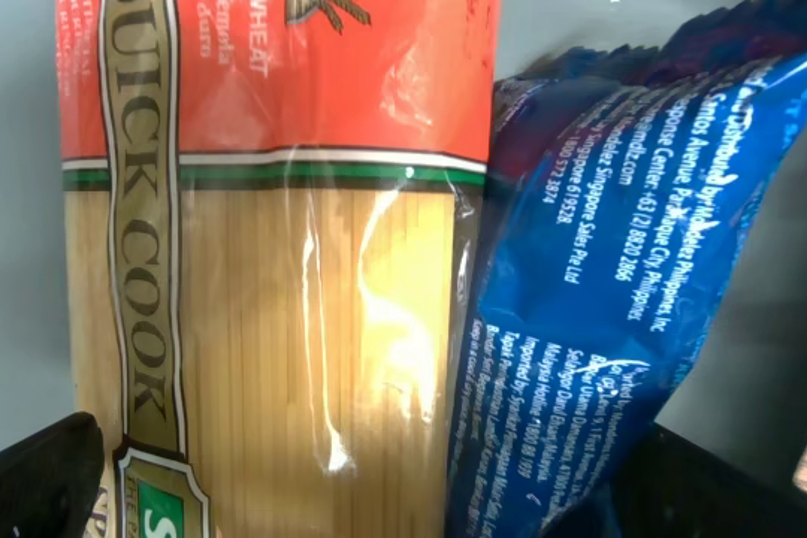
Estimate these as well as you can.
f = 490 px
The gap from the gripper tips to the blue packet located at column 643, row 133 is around 7 centimetres.
